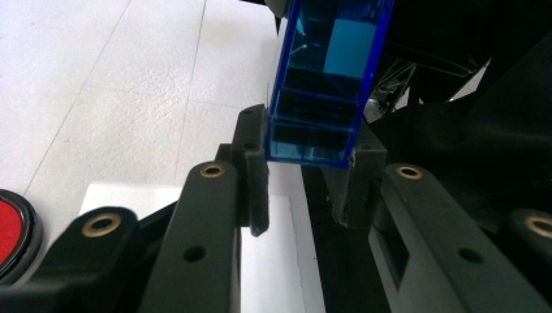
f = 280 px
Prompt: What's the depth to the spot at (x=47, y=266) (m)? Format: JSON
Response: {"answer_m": 0.050}

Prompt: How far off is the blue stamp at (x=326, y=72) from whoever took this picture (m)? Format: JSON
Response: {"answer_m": 0.087}

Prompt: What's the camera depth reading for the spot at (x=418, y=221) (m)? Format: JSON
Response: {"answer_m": 0.062}

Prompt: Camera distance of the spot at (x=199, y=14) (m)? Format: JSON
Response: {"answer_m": 0.386}

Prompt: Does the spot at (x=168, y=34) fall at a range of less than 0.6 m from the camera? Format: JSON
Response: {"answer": true}

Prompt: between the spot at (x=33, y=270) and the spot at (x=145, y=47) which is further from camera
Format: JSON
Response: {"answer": "spot at (x=145, y=47)"}

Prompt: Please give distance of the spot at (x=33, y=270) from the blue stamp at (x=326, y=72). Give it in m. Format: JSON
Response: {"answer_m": 0.193}

